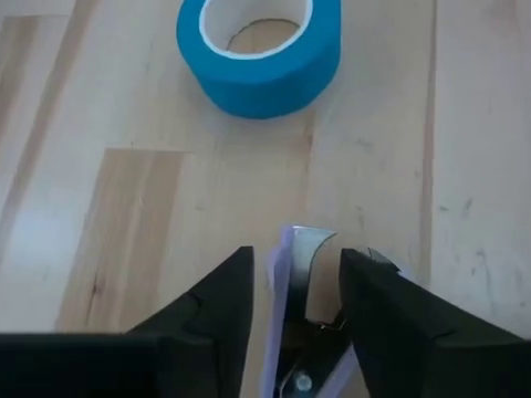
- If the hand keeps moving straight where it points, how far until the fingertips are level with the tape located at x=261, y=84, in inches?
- Roughly 1.4 in.
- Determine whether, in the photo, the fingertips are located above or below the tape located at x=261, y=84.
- Below.
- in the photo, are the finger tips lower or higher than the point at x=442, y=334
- Higher.
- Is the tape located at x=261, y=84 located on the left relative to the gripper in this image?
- Yes
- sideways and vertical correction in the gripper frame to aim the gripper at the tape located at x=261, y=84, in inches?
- Left by 0.4 in and up by 2.0 in.
